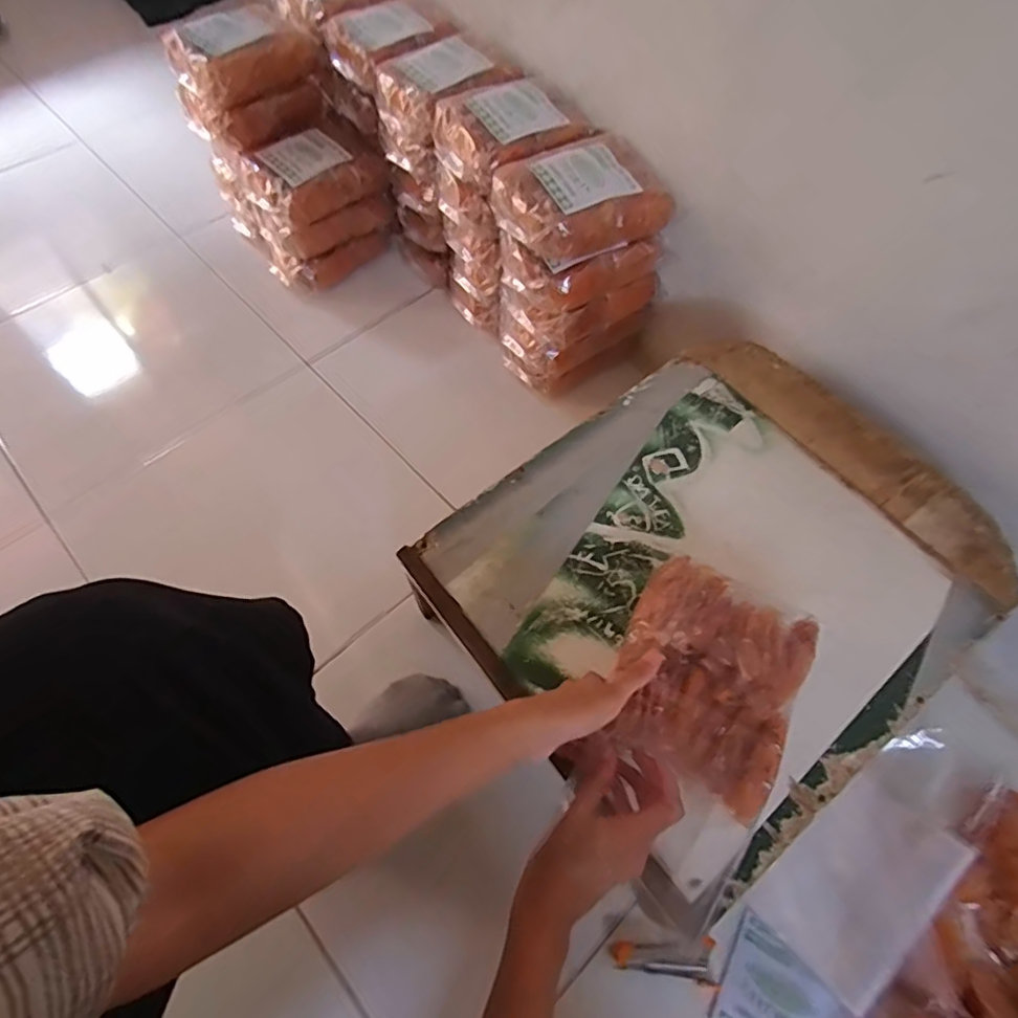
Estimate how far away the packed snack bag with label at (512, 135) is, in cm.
74.2
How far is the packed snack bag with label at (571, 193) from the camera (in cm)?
69.6
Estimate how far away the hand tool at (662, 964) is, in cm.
55.5
